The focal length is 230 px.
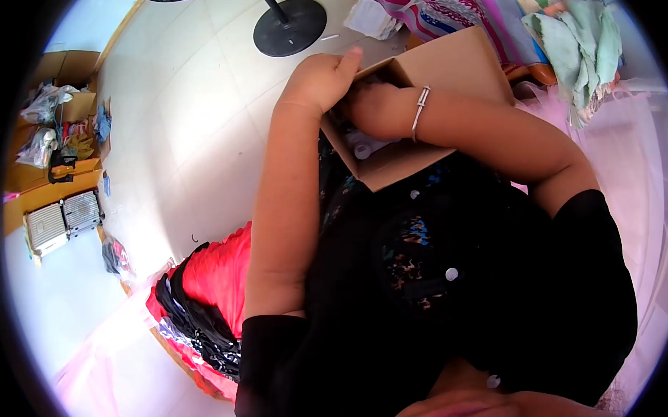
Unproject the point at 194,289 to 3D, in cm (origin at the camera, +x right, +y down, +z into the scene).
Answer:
(-57.4, 32.3, 74.7)

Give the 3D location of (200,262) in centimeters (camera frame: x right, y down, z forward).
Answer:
(-52.4, 20.5, 74.8)

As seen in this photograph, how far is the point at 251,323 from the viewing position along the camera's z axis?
0.201m

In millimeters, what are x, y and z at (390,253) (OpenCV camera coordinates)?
(43, 35, 168)

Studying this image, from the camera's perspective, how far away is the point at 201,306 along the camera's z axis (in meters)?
0.728

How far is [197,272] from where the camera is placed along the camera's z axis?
2.374ft

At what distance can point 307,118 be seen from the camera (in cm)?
22.3

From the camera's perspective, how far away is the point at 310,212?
0.233m

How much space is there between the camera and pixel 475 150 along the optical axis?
0.206 m

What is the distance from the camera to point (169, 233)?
1.304 metres

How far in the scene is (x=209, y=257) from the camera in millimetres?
734

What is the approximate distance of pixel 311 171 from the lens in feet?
0.766
